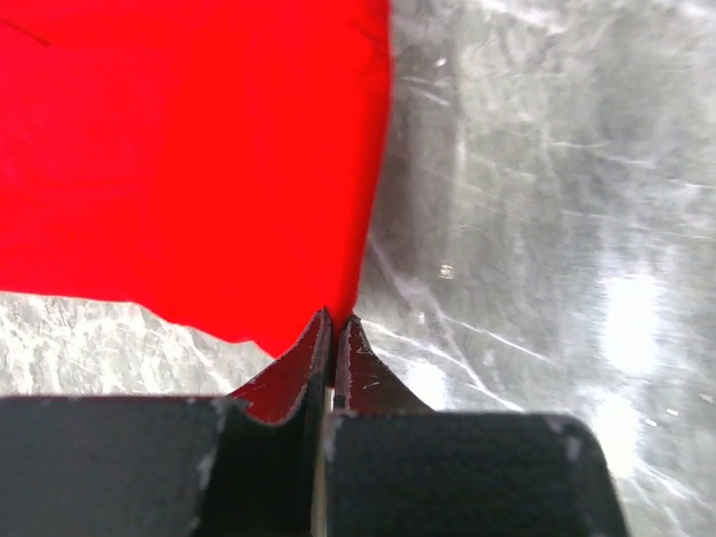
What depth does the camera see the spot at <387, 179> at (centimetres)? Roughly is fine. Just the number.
25
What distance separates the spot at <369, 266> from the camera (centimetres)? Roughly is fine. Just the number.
25
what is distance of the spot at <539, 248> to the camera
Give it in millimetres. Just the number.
225
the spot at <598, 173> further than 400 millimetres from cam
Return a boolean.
False
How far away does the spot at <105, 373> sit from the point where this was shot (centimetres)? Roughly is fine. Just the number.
31
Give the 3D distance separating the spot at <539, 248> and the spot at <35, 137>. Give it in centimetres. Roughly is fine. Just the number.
32
